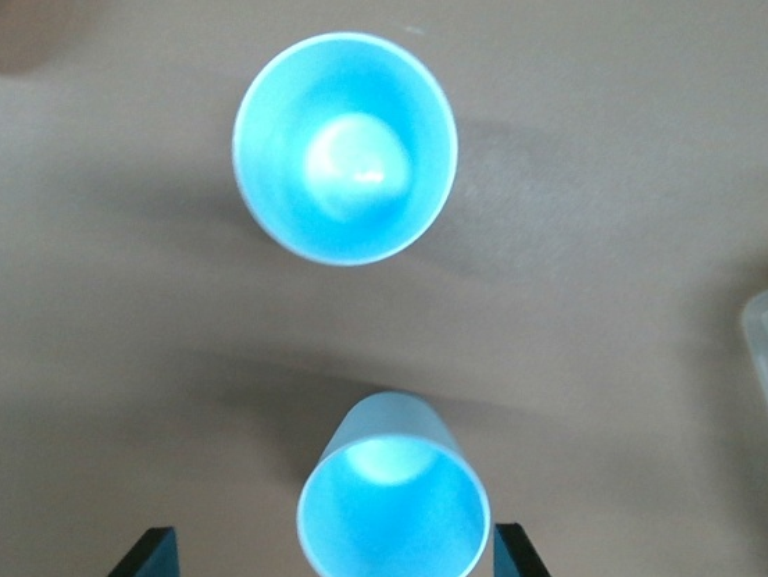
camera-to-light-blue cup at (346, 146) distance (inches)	10.2
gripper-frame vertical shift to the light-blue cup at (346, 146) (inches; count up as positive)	5.5
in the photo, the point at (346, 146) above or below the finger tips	above
